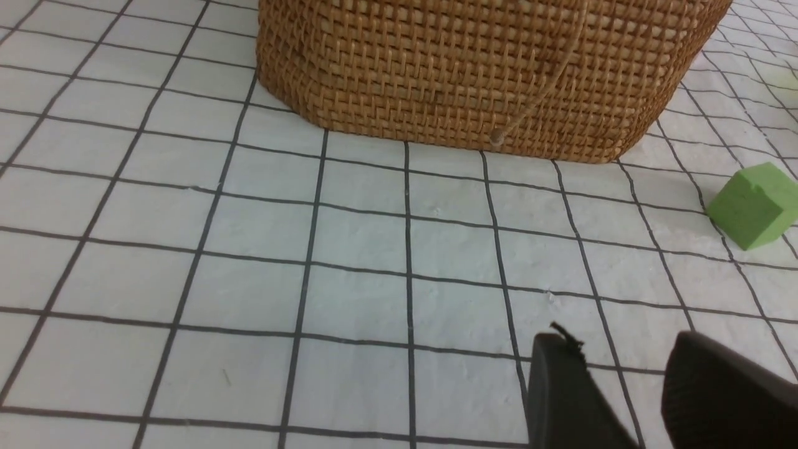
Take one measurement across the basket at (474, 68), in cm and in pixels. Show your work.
Physical size ~ 25.3 cm
Edge pixels: (260, 81), (679, 81)
Apparent size = 679 - 260 = 419 px
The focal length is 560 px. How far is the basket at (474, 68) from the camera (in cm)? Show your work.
Depth = focal length * physical size / apparent size = 560 * 25.3 / 419 = 33.8 cm
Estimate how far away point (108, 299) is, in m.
0.225
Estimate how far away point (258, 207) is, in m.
0.276
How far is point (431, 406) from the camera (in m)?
0.220
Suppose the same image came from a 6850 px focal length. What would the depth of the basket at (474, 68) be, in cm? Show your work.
Depth = focal length * physical size / apparent size = 6850 * 25.3 / 419 = 413.6 cm
